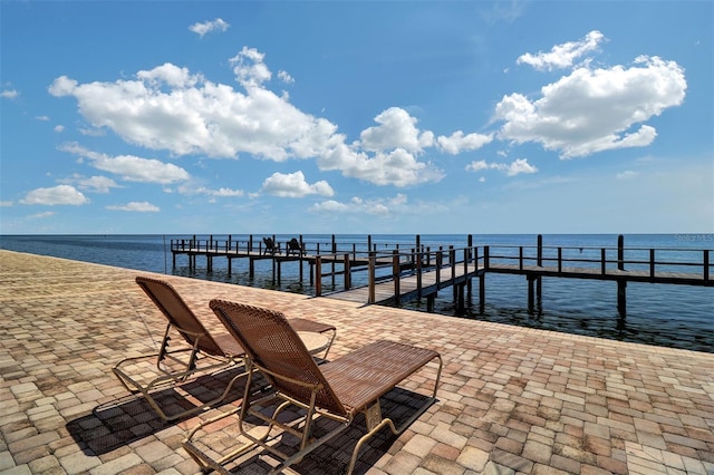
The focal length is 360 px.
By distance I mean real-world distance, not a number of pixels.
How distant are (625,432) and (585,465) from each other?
0.70 meters

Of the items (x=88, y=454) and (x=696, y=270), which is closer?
(x=88, y=454)

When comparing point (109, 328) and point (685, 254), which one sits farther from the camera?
point (685, 254)

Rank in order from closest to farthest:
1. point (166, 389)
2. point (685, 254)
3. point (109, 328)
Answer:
1. point (166, 389)
2. point (109, 328)
3. point (685, 254)

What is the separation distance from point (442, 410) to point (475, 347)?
205 cm

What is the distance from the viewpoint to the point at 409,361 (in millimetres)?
3133

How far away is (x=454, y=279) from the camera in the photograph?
1252 cm

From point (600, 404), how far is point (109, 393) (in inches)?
180

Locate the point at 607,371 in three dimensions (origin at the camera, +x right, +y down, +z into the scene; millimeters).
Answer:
(2826, 1517, 4078)

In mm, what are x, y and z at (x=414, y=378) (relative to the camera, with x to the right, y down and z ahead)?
(608, 1493, 3824)

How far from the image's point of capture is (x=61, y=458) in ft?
7.98

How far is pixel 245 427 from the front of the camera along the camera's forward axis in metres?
2.85

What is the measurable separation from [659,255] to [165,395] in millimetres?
65956

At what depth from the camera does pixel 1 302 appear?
26.7 ft

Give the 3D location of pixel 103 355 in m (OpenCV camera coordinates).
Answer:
(-3.18, 1.48, 4.53)

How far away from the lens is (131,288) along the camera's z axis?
1035 centimetres

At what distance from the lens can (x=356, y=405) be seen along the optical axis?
2.28 metres

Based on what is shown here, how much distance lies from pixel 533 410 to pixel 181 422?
297 centimetres

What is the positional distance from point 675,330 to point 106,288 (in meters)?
16.9

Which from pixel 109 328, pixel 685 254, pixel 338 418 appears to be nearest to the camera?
pixel 338 418

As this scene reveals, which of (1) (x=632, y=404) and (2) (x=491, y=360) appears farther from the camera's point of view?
(2) (x=491, y=360)

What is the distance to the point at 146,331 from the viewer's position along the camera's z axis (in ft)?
18.7

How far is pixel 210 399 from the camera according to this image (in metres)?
3.36
